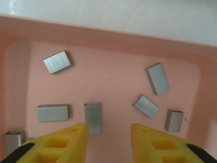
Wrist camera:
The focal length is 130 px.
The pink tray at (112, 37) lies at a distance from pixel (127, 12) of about 4.2 cm.
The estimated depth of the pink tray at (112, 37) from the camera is 7.8 cm.
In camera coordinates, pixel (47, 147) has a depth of 6.2 cm.
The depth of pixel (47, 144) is 6.5 cm.
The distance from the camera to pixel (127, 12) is 10.5 cm.
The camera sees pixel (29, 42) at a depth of 9.9 cm.
